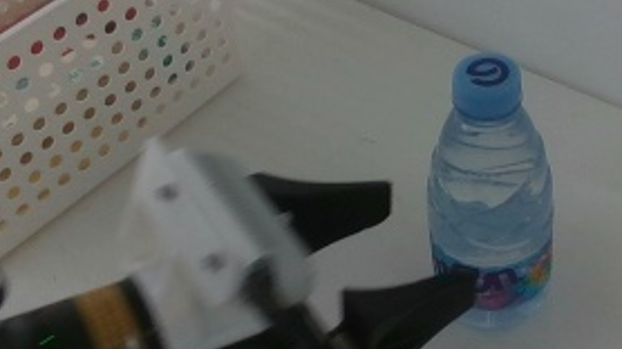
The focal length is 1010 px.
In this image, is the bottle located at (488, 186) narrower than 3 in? Yes.
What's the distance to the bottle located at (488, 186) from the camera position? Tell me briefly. The range from the camera to the bottle located at (488, 186) is 18.3 in.
